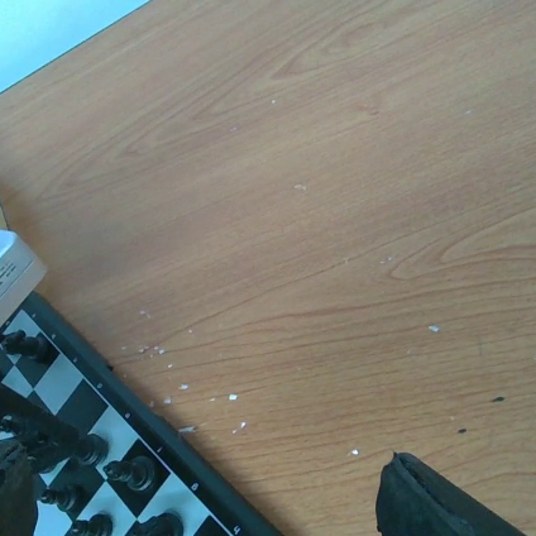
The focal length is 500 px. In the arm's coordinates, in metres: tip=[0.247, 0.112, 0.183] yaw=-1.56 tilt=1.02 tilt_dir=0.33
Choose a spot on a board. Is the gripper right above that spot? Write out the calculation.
Board: pixel (72, 384)
Where the gripper would land: (380, 515)
Gap right in the picture ~ -0.183 m
Gap up in the picture ~ 0.085 m
Picture right, in the arm's axes = (cos(yaw), sin(yaw)) = (cos(-1.56), sin(-1.56)) = (0.011, -1.000)
Picture up, in the arm's axes = (-sin(yaw), cos(yaw)) = (1.000, 0.011)
Move = gap right * picture right + gap up * picture up = -0.183 * (0.011, -1.000) + 0.085 * (1.000, 0.011) = (0.083, 0.184) m
Target = tip + move = (0.247, 0.112) + (0.083, 0.184) = (0.330, 0.296) m
Distance to move = sqrt(0.083**2 + 0.184**2) = 0.202 m
Lined up (within 0.02 m)? 0.202 >= 0.02, so no
